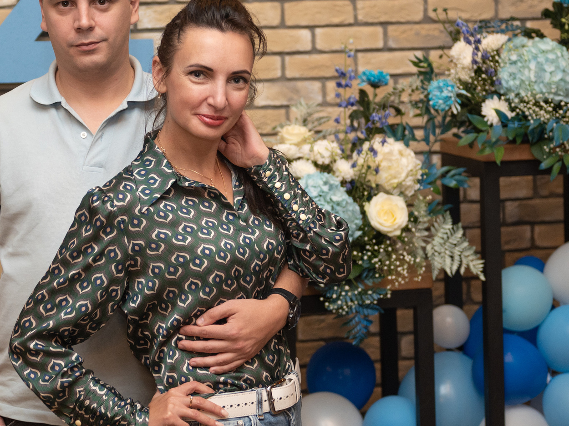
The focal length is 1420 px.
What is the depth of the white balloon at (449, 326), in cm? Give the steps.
Edge pixels: (451, 304), (451, 348)
Physical size: about 11.8 cm
Apparent size = 348 - 304 = 44 px
Distance = focal length * physical size / apparent size = 1420 * 11.8 / 44 = 380.8 cm
